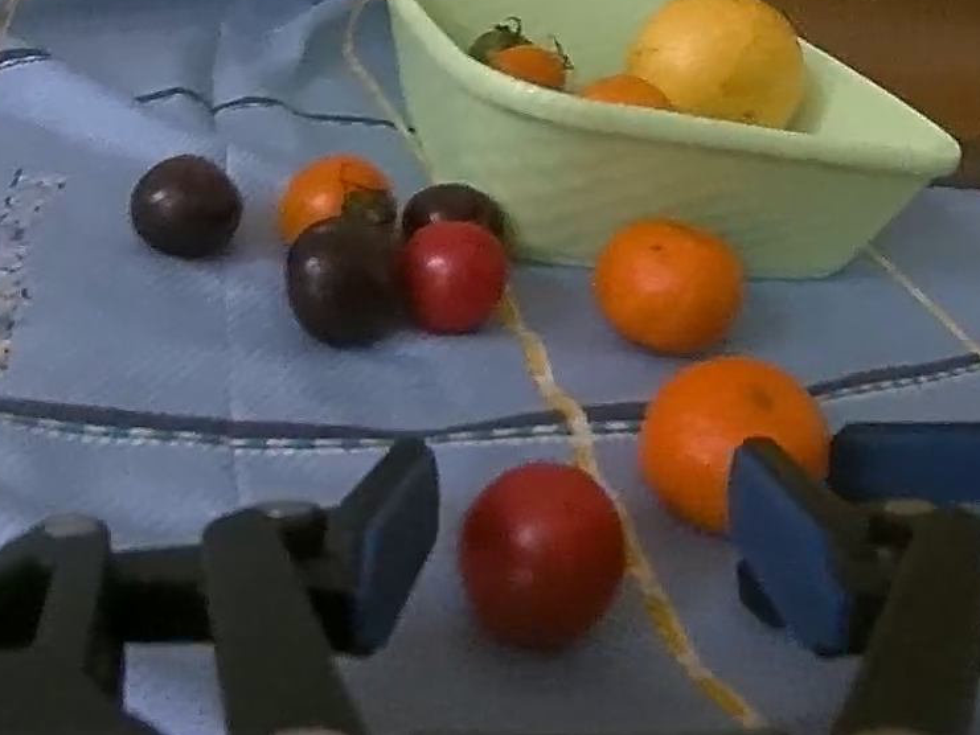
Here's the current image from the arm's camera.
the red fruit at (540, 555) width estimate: 28 mm
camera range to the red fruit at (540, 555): 151 mm
